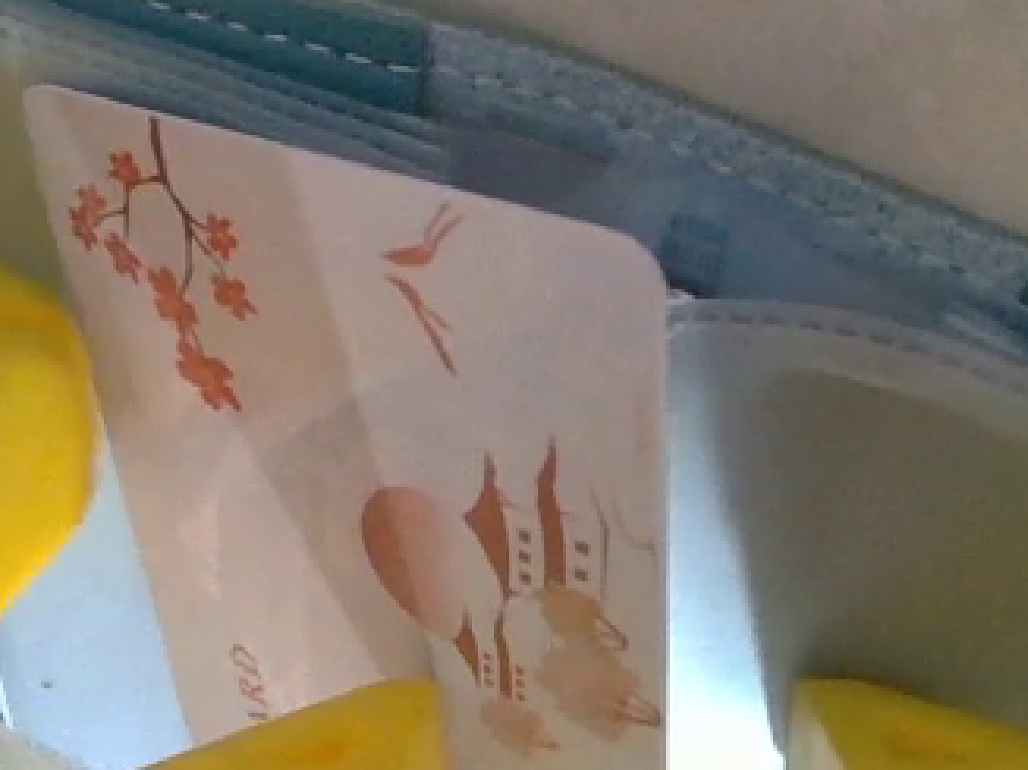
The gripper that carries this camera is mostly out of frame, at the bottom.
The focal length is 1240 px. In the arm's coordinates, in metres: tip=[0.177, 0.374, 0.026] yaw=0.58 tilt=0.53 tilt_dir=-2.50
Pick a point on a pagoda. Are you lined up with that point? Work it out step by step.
Pagoda: at (551, 551)
Going straight down, the gripper lands at: (614, 743)
Offset right in the image ≈ -0.004 m
Offset up in the image ≈ 0.018 m
Image right, in the arm's axes = (cos(yaw), sin(yaw)) = (cos(0.58), sin(0.58)) = (0.836, 0.548)
Image up, in the arm's axes = (-sin(yaw), cos(yaw)) = (-0.548, 0.836)
Move = offset right × image right + offset up × image up = -0.004 × (0.836, 0.548) + 0.018 × (-0.548, 0.836) = (-0.013, 0.013) m
New position = tip + move = (0.177, 0.374) + (-0.013, 0.013) = (0.164, 0.387) m
Length of the move = √((-0.013)² + 0.013²) = 0.018 m
Lined up (within 0.02 m)? 0.018 < 0.02, so yes
